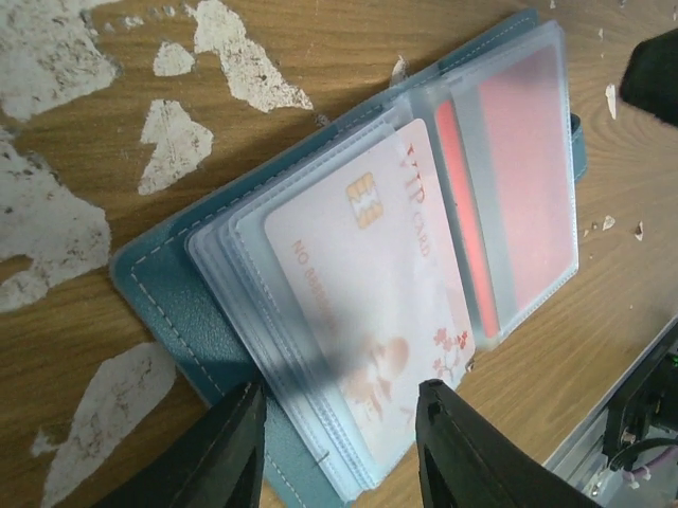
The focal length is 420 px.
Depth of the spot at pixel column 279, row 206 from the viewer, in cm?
8.4 centimetres
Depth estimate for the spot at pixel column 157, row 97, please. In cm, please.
7.7 centimetres
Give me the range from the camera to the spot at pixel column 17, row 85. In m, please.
0.064 metres
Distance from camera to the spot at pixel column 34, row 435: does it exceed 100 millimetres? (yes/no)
no
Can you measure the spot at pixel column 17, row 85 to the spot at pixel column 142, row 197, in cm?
2.5 centimetres
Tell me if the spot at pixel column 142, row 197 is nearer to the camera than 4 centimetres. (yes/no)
no
